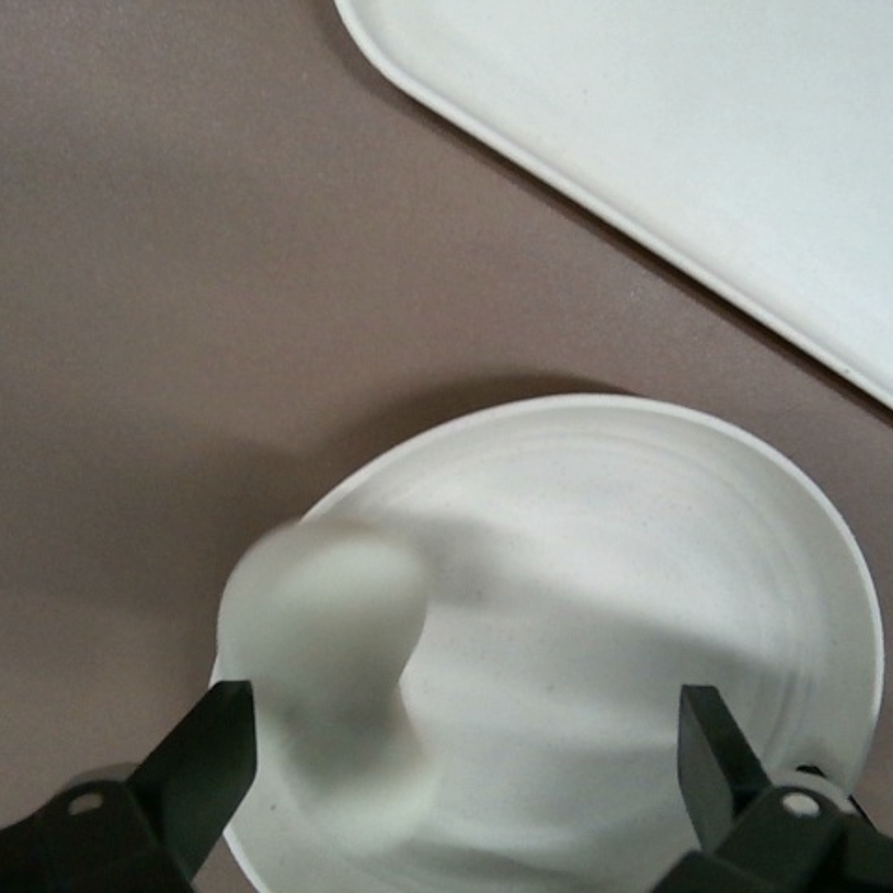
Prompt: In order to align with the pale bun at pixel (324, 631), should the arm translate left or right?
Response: left

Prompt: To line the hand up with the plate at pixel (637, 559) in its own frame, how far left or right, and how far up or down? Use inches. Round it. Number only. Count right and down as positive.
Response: [+2, -1]

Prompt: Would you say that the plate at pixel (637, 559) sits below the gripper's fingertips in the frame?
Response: No.

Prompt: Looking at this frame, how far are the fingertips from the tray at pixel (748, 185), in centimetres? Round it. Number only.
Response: 16

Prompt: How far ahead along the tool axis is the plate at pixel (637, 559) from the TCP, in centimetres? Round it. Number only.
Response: 5

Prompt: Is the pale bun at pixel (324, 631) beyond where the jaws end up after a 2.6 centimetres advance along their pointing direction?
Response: No.

